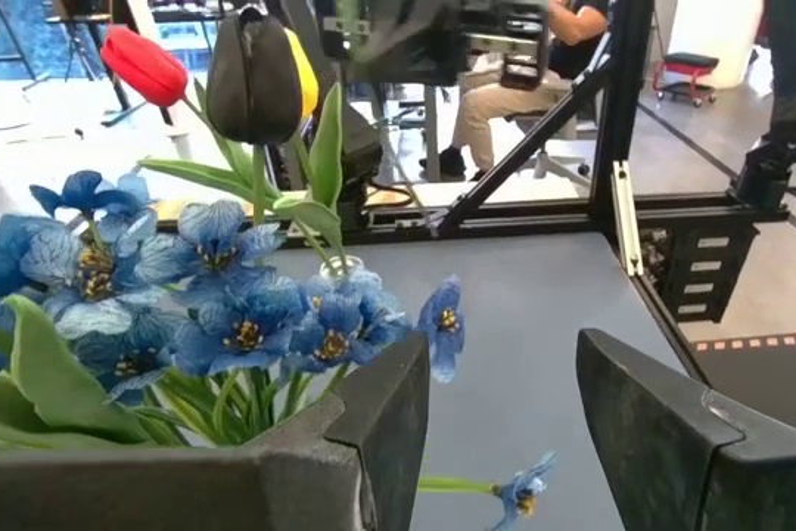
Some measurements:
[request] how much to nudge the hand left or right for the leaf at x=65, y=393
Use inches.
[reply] Left 4.4in.
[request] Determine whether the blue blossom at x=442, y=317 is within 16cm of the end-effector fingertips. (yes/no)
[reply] Yes.
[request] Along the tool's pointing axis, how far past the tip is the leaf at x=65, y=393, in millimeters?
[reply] 6mm.
